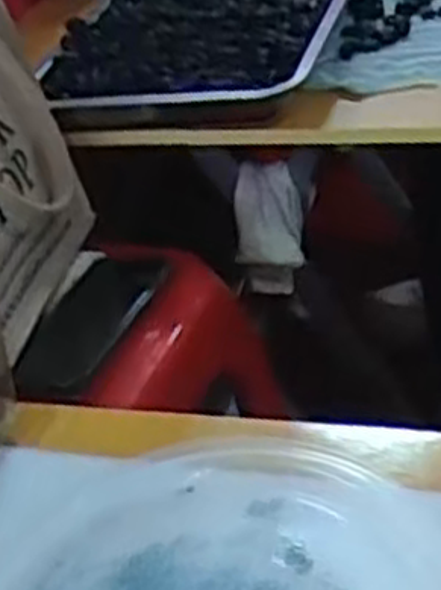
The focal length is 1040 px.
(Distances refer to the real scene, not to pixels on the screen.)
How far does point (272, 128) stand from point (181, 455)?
1.116 ft

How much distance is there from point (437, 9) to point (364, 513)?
554 millimetres

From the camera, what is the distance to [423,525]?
525mm

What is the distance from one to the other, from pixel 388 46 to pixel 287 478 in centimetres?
46.6

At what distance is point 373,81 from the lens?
0.875 metres

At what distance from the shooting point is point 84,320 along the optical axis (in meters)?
0.852

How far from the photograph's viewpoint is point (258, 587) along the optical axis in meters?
0.513

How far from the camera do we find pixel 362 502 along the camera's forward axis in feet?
1.793

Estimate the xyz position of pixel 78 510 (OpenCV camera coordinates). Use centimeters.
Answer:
(-8.1, 12.2, 58.4)

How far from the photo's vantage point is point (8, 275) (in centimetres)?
81.3

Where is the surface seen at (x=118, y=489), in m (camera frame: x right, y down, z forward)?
(-0.058, 0.111, 0.590)

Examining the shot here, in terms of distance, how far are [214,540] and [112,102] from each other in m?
0.434

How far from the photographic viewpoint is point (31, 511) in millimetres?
590

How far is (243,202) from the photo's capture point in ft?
3.374

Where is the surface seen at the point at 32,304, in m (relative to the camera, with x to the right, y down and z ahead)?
(-0.150, 0.008, 0.837)

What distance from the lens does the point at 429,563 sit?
505mm
